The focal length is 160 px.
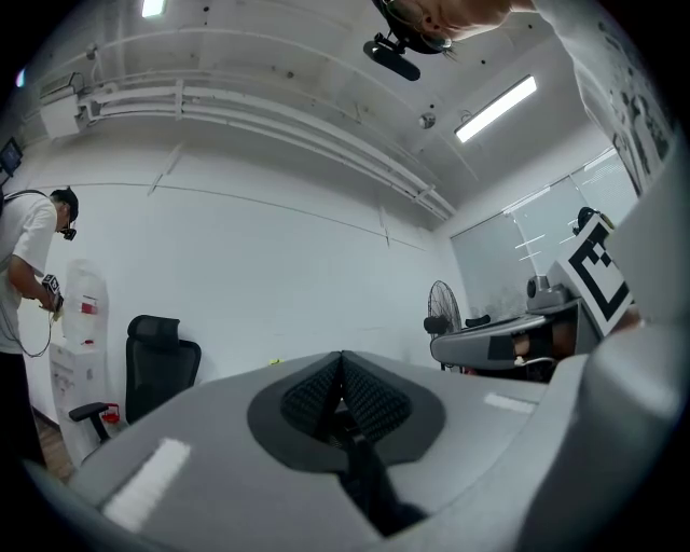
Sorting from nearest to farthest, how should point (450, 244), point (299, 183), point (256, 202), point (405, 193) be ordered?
point (256, 202) < point (299, 183) < point (405, 193) < point (450, 244)

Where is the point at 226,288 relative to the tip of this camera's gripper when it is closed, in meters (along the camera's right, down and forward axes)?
(-0.781, 0.051, 0.837)

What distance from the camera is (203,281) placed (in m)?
0.871

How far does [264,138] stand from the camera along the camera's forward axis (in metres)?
1.537

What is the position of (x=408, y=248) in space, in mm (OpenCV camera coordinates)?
(918, -345, 2198)

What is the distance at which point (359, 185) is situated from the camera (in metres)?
2.118

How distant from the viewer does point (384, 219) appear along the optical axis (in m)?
2.130

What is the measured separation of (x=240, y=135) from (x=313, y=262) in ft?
5.879

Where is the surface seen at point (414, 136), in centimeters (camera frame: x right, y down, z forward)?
(119.4, -229.2, 212.0)

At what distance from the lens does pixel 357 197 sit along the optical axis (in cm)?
198.5

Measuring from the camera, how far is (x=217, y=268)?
943 millimetres

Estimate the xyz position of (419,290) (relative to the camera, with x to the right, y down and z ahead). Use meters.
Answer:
(1.016, 0.236, 2.030)

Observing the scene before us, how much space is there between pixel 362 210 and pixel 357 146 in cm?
75.8

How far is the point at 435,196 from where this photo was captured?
2075 millimetres

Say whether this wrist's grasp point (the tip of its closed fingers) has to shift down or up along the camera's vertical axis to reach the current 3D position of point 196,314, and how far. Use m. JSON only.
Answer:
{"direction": "down", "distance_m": 0.206}

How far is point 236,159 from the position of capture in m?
1.256

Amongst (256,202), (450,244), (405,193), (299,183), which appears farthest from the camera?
(450,244)

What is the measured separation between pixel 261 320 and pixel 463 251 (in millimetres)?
2940

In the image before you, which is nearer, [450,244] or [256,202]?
[256,202]

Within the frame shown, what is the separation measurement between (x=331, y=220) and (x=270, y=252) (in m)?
0.729

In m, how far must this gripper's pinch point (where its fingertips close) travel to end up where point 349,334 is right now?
1.293

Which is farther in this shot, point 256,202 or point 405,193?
point 405,193

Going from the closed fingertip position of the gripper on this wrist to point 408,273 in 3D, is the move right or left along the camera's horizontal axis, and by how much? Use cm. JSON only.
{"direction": "right", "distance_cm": 82.5}

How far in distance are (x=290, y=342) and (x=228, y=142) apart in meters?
2.101

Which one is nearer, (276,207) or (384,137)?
(276,207)

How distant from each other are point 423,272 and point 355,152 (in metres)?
1.782

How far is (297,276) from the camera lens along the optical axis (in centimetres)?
123.7
